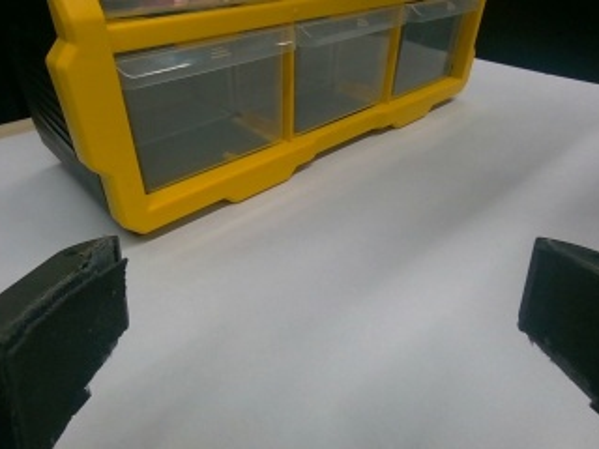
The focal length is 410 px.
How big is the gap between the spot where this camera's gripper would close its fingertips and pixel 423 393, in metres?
0.103

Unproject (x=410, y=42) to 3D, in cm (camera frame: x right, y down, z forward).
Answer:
(9.9, -16.2, 36.3)

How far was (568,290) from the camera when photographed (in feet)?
0.241

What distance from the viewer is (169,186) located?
9.89 inches

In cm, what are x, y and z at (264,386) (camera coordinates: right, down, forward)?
(-1.5, 7.1, 17.7)

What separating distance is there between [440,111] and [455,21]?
8.5cm

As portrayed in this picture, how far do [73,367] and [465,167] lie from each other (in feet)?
1.073

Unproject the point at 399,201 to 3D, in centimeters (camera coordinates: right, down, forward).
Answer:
(7.1, -1.7, 29.4)

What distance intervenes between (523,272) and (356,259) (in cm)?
9.6

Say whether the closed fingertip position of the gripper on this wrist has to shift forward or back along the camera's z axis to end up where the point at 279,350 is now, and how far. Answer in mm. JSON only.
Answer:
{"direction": "forward", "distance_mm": 78}

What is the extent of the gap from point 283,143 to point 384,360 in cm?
17.6

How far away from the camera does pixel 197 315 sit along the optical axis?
20.6 cm

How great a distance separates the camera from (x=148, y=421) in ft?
0.530

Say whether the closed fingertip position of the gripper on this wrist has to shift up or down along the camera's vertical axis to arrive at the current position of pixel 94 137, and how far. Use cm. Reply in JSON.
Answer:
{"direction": "up", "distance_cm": 5.0}

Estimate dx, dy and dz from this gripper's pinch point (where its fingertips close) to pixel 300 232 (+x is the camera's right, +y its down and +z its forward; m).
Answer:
(-0.005, -0.002, 0.148)

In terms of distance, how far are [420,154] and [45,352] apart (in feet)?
1.092

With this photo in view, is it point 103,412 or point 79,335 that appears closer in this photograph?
point 79,335

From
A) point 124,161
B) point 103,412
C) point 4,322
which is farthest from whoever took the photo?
point 124,161

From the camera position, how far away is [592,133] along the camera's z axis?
391 millimetres

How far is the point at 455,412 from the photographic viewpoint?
170 millimetres

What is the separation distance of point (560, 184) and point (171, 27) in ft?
0.979

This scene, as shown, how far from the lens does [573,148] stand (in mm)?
365

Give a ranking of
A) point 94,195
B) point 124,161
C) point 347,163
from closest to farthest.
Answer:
point 124,161 → point 94,195 → point 347,163

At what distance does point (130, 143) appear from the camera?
20.7 cm

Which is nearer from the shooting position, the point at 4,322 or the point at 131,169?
the point at 4,322

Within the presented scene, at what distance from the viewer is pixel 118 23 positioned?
0.603 feet

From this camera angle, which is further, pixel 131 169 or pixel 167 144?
pixel 167 144
